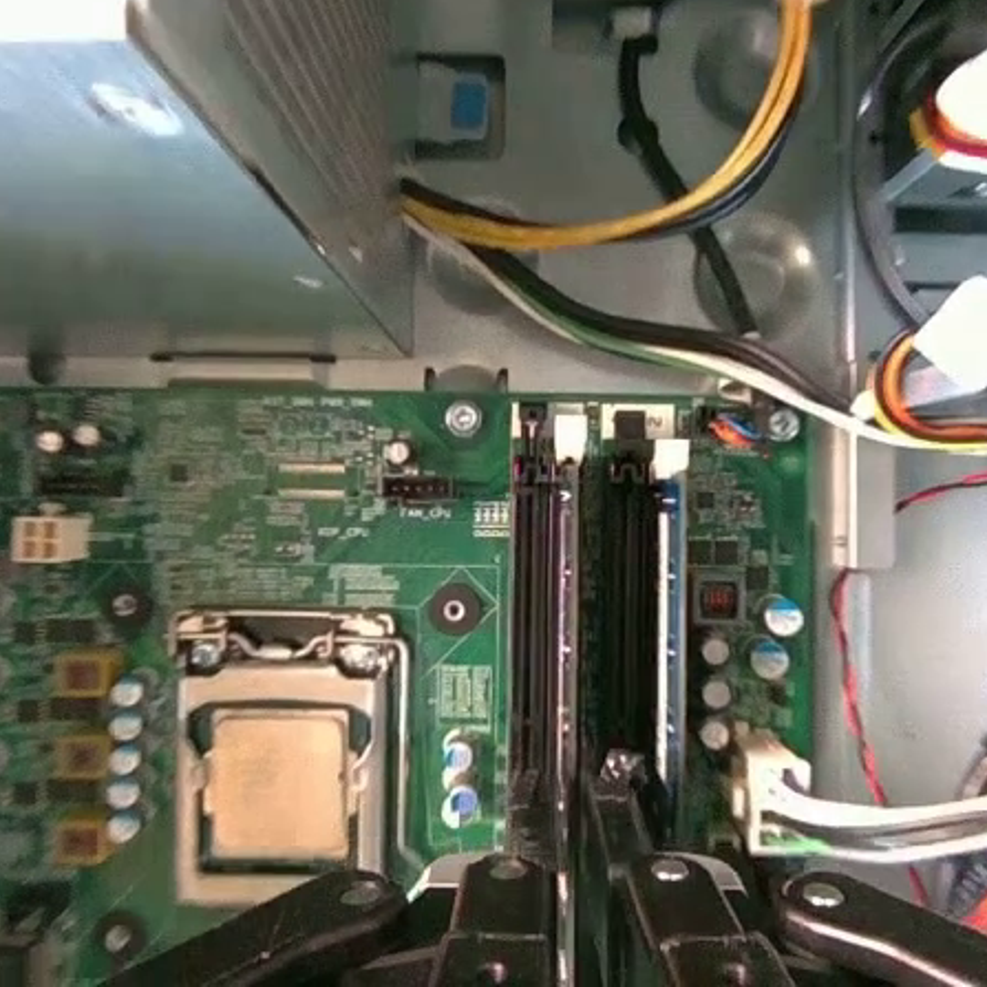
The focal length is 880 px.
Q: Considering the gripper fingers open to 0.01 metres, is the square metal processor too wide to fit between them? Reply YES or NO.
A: YES
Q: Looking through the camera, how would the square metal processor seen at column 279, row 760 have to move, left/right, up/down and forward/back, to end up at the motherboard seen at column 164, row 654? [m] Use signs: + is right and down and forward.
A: [-0.027, -0.022, 0.005]
